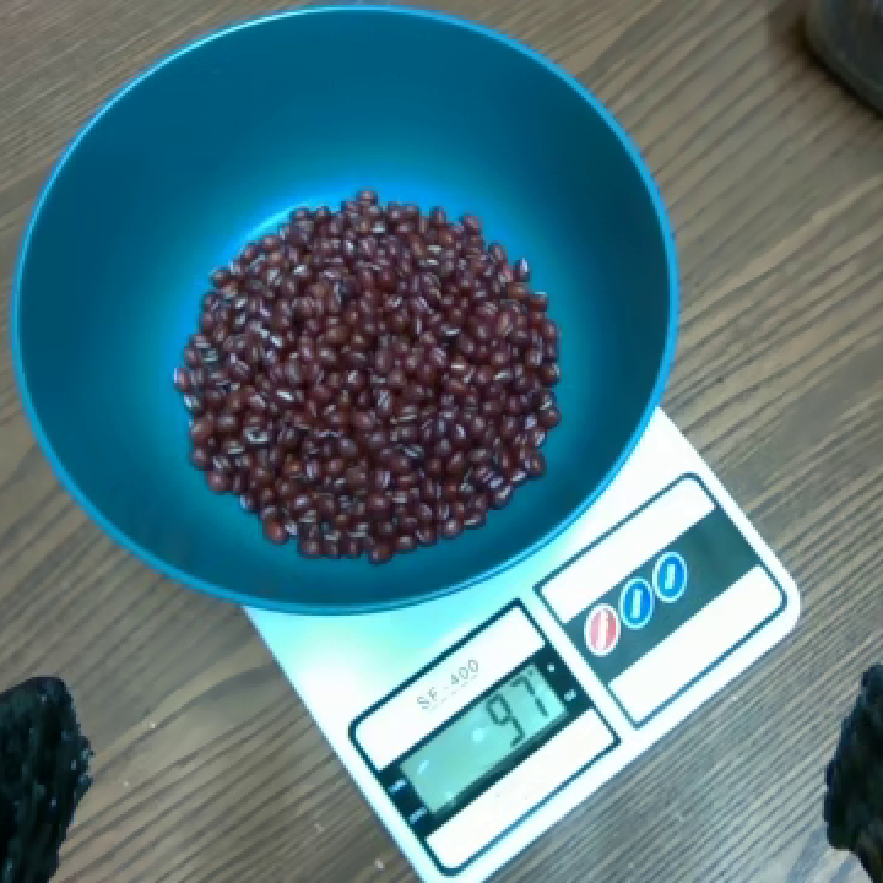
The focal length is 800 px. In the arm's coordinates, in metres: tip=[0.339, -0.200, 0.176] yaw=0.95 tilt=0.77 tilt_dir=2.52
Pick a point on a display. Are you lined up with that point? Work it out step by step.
Display: pixel (481, 739)
Going straight down, the gripper lands at: (464, 712)
Error right in the image ≈ 0.006 m
Error up in the image ≈ -0.008 m
Image right, in the arm's axes = (cos(yaw), sin(yaw)) = (cos(0.95), sin(0.95)) = (0.582, 0.813)
Image up, in the arm's axes = (-sin(yaw), cos(yaw)) = (-0.813, 0.582)
Move = error right × image right + error up × image up = 0.006 × (0.582, 0.813) + (-0.008) × (-0.813, 0.582) = (0.010, 0.000) m
Goal = tip + move = (0.339, -0.200) + (0.010, 0.000) = (0.349, -0.200) m
Length of the move = √(0.010² + 0.000²) = 0.010 m
Lined up (within 0.02 m)? 0.010 < 0.02, so yes
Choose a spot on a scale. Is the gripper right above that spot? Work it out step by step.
Scale: pixel (641, 616)
Going straight down, the gripper lands at: (464, 712)
Error right in the image ≈ 0.058 m
Error up in the image ≈ 0.030 m
Image right, in the arm's axes = (cos(yaw), sin(yaw)) = (cos(0.95), sin(0.95)) = (0.582, 0.813)
Image up, in the arm's axes = (-sin(yaw), cos(yaw)) = (-0.813, 0.582)
Move = error right × image right + error up × image up = 0.058 × (0.582, 0.813) + 0.030 × (-0.813, 0.582) = (0.009, 0.065) m
Goal = tip + move = (0.339, -0.200) + (0.009, 0.065) = (0.348, -0.135) m
Length of the move = √(0.009² + 0.065²) = 0.066 m
Lined up (within 0.02 m)? 0.066 ≥ 0.02, so no
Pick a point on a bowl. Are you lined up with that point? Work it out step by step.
Bowl: pixel (592, 224)
Going straight down, the gripper lands at: (464, 712)
Error right in the image ≈ 0.036 m
Error up in the image ≈ 0.137 m
Image right, in the arm's axes = (cos(yaw), sin(yaw)) = (cos(0.95), sin(0.95)) = (0.582, 0.813)
Image up, in the arm's axes = (-sin(yaw), cos(yaw)) = (-0.813, 0.582)
Move = error right × image right + error up × image up = 0.036 × (0.582, 0.813) + 0.137 × (-0.813, 0.582) = (-0.090, 0.109) m
Goal = tip + move = (0.339, -0.200) + (-0.090, 0.109) = (0.249, -0.091) m
Length of the move = √((-0.090)² + 0.109²) = 0.141 m
Lined up (within 0.02 m)? 0.141 ≥ 0.02, so no
